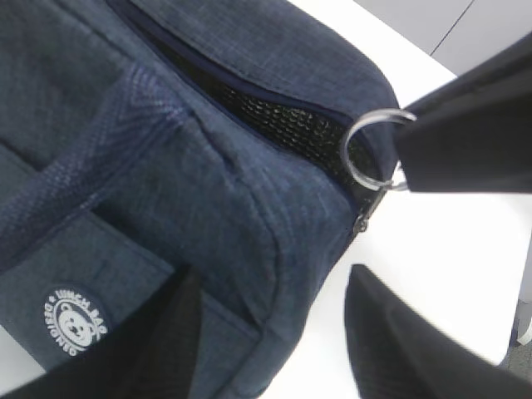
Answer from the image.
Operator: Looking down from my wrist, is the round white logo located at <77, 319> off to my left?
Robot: Yes.
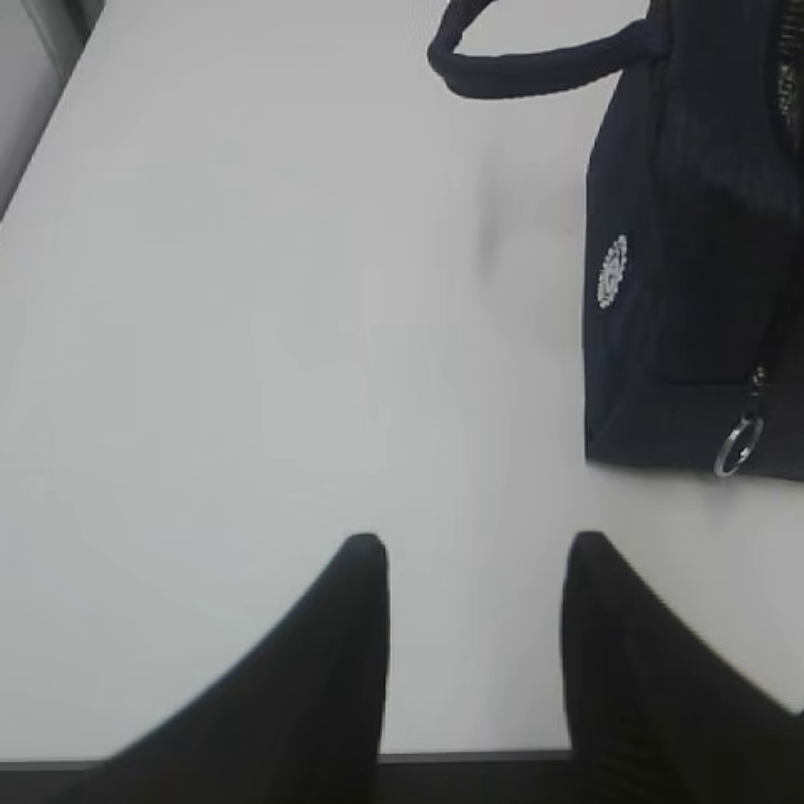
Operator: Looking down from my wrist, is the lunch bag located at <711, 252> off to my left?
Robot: No.
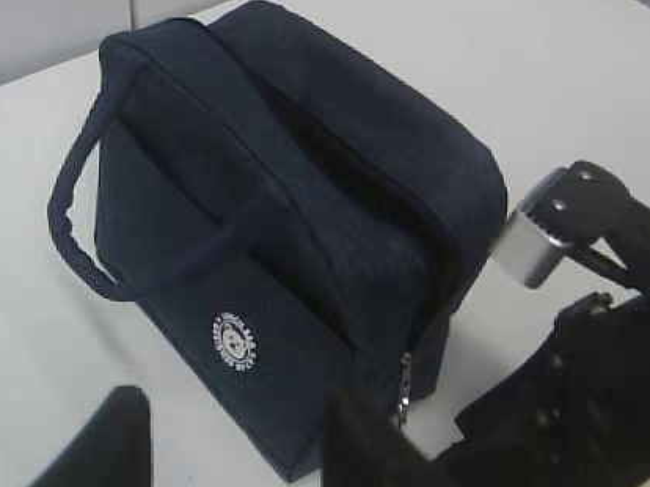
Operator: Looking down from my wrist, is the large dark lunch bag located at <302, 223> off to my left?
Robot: No.
